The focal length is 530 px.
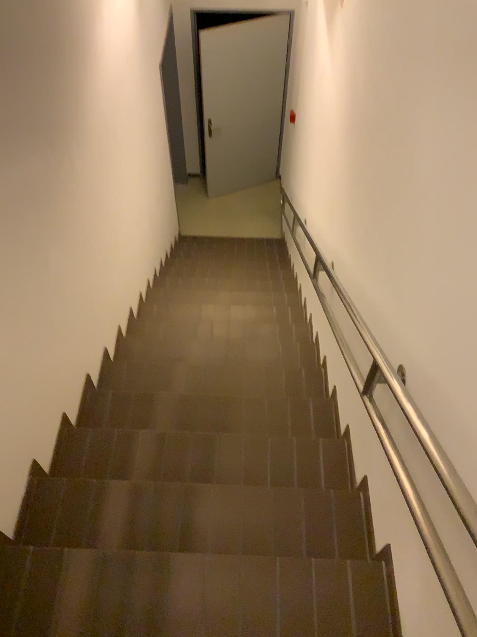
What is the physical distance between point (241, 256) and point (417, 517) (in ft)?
13.2

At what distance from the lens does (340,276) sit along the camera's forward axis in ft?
8.13

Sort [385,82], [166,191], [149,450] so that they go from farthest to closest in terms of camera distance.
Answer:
[166,191], [149,450], [385,82]

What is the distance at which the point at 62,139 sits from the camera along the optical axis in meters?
2.08

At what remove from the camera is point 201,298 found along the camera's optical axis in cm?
390

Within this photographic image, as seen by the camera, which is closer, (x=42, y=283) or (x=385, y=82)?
(x=385, y=82)

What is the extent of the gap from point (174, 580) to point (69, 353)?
3.48 ft

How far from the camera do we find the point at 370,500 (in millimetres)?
1791

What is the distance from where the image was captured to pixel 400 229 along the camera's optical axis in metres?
1.53

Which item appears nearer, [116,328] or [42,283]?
[42,283]

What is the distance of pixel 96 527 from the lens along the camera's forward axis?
1.77m

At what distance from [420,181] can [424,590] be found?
1009 mm

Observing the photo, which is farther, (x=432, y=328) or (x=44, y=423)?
(x=44, y=423)

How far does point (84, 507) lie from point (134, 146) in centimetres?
234

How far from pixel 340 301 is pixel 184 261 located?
2641 millimetres

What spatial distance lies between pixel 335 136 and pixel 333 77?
381 millimetres

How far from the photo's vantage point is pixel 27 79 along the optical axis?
1729mm

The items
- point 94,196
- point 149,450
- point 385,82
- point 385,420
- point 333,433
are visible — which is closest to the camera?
point 385,420

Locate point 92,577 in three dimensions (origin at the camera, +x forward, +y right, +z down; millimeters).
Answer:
(1536, -424, 773)

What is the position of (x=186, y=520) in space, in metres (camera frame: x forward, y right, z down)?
(1.81, -0.18, 0.71)

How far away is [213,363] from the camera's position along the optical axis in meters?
2.94

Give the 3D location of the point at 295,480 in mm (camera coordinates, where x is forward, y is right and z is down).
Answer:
(1998, 221, 638)

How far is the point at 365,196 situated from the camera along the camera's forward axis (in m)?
1.99
